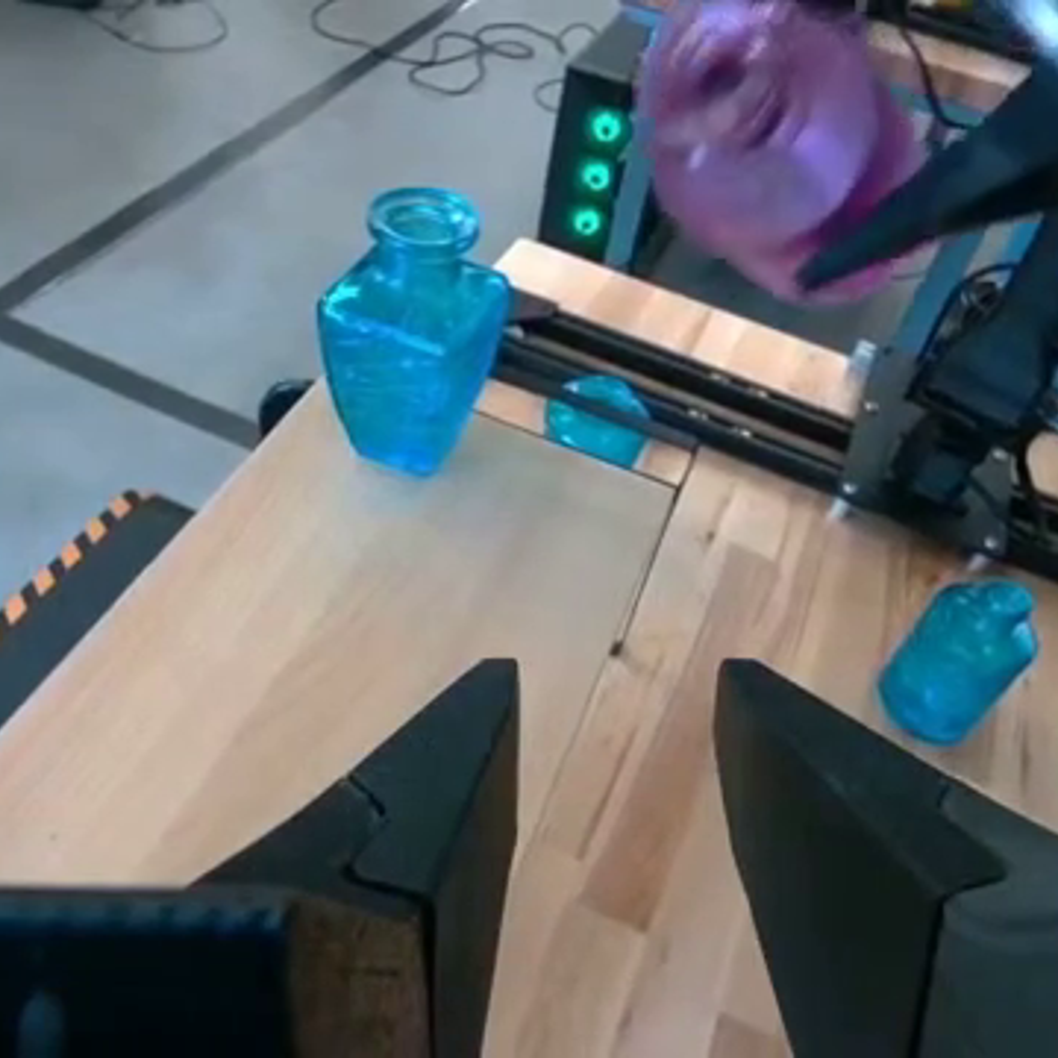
Would a gripper starting at the right edge of the image have more or less risk of hitting the pink vase at pixel (783, 142) than one at the left edge?
Answer:
more
Compared with the pink vase at pixel (783, 142), which side edge of the frame is the blue vase at pixel (409, 312) closer to, left or right?
Answer:
left
In a depth visualization where nearer surfaces are drawn brighter, which would appear brighter, the blue vase at pixel (409, 312) or the pink vase at pixel (783, 142)?
Answer:
the pink vase
